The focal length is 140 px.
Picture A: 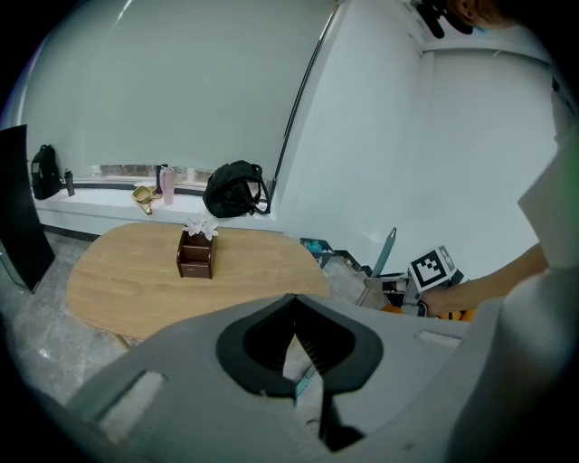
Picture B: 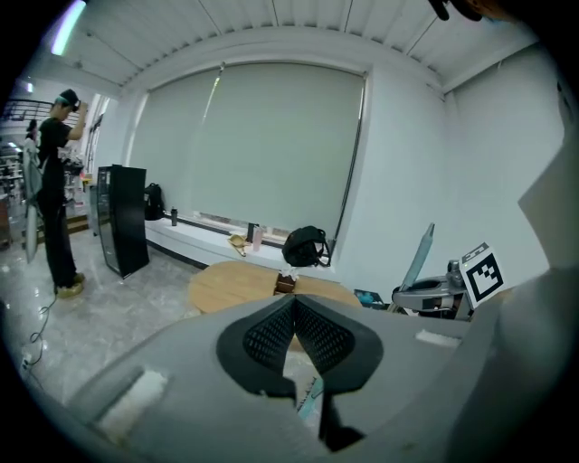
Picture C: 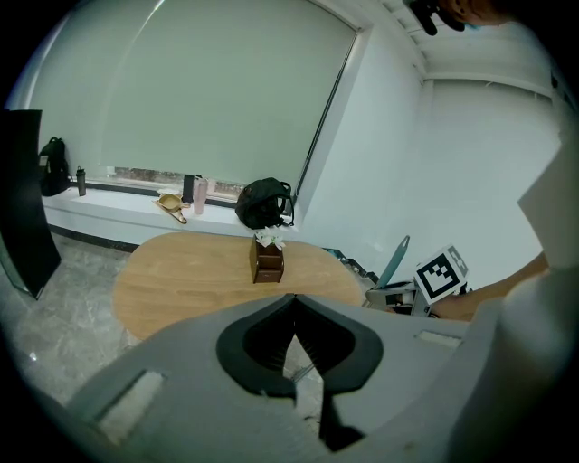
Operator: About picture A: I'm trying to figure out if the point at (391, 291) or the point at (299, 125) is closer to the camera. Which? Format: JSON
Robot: {"answer": "point at (391, 291)"}
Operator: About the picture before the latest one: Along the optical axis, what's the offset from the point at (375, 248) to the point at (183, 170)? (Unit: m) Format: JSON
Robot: {"answer_m": 0.246}
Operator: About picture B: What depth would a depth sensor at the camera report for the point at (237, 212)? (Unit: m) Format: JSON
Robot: {"answer_m": 1.406}
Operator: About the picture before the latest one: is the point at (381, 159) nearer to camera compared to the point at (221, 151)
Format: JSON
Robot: {"answer": true}
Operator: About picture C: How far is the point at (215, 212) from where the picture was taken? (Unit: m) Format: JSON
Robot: {"answer_m": 0.977}
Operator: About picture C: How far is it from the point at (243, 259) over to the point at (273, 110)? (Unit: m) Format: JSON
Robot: {"answer_m": 1.036}
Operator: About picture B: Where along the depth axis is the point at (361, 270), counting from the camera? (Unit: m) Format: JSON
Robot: {"answer_m": 1.169}
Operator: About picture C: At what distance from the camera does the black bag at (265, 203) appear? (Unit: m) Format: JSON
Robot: {"answer_m": 0.878}
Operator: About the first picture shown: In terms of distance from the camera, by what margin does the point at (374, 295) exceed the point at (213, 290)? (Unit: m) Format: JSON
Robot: {"answer_m": 0.777}
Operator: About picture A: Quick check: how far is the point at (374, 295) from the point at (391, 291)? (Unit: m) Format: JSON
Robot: {"answer_m": 1.187}
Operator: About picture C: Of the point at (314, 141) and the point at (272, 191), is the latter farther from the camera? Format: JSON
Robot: {"answer": false}
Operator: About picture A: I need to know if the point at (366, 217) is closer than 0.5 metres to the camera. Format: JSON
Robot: {"answer": false}
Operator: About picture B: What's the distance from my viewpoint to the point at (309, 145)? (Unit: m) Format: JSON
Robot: {"answer_m": 1.189}
